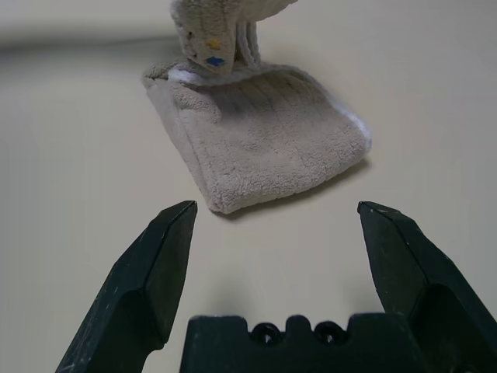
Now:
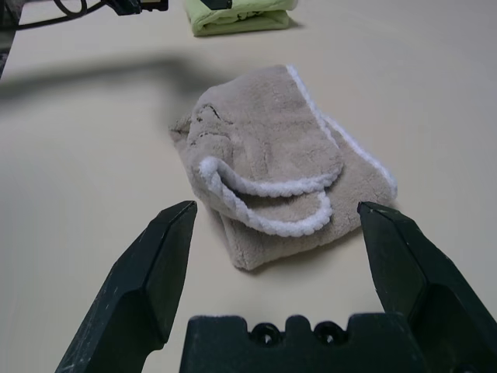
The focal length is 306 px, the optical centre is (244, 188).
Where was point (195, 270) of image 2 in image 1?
hidden
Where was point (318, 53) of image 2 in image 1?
[296, 16]
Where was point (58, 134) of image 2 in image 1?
[15, 75]
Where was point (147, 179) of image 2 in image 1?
[118, 126]
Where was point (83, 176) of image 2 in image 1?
[46, 120]
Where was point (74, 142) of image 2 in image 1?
[34, 85]
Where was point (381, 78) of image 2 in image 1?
[357, 45]
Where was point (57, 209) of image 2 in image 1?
[17, 151]
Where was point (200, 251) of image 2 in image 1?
[176, 196]
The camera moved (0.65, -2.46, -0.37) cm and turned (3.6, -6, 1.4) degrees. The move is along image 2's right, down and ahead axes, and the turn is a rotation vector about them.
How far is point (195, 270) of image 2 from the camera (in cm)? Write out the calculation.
In image 1: hidden, so can't triangulate
Estimated depth ≈ 19.9 cm
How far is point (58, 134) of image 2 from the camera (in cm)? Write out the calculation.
In image 1: (15, 75)
Lens distortion: small
Without the rotation = (15, 75) rotated by (-3.6, 6, -1.4) degrees = (63, 108)
Shift in y = 108 − 134 = -26 px
Pixels from centre = 108 − 188 = -80 px
Depth = (focal length × move down − pixels from centre × move ahead) / shift = (306 × (-2.46) − (-80) × (-0.37)) / (-26) = (-752.76 − 29.6) / (-26) = -782.36 / (-26) = 30.1 cm
